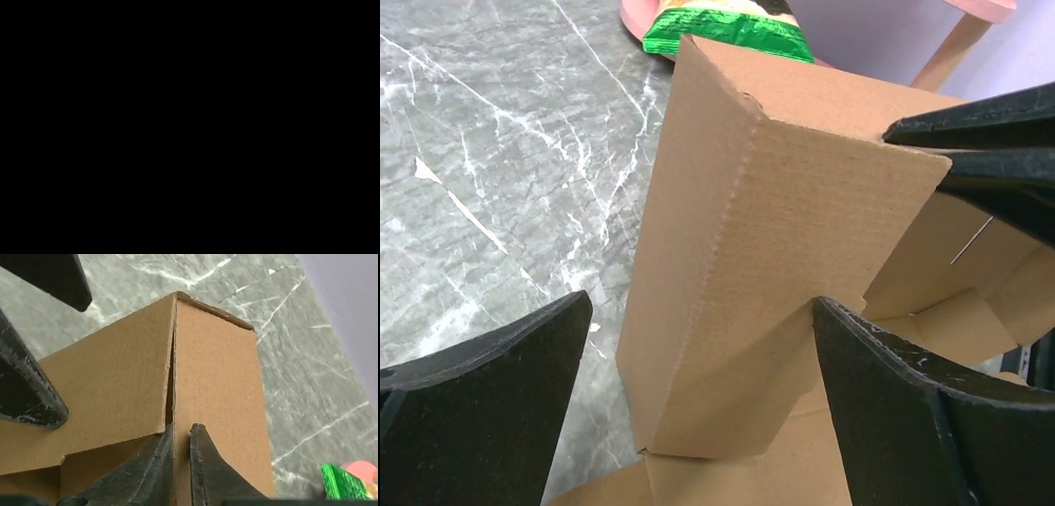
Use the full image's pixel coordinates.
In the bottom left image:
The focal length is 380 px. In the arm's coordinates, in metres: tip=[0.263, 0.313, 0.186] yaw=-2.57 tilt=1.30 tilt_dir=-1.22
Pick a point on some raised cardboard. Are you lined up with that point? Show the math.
Raised cardboard: pixel (216, 378)
Going straight down, the gripper lands at: (180, 433)
Error right in the picture ≈ 0.017 m
Error up in the picture ≈ 0.027 m
Picture right, in the arm's axes = (cos(yaw), sin(yaw)) = (cos(-2.57), sin(-2.57)) = (-0.841, -0.541)
Picture up, in the arm's axes = (-sin(yaw), cos(yaw)) = (0.541, -0.841)
Move = error right · picture right + error up · picture up = 0.017 · (-0.841, -0.541) + 0.027 · (0.541, -0.841) = (0.000, -0.032) m
Target = tip + move = (0.263, 0.313) + (0.000, -0.032) = (0.263, 0.281) m
Distance to move = √(0.000² + (-0.032)²) = 0.032 m
Lined up (within 0.02 m)? 0.032 ≥ 0.02, so no
